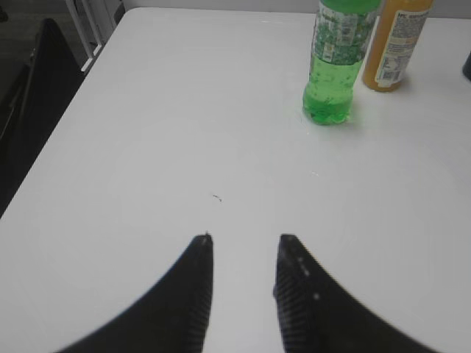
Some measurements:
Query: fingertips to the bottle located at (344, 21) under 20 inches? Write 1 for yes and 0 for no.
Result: 1
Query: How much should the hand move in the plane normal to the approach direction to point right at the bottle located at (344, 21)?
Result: 3.9 inches right / 3.1 inches up
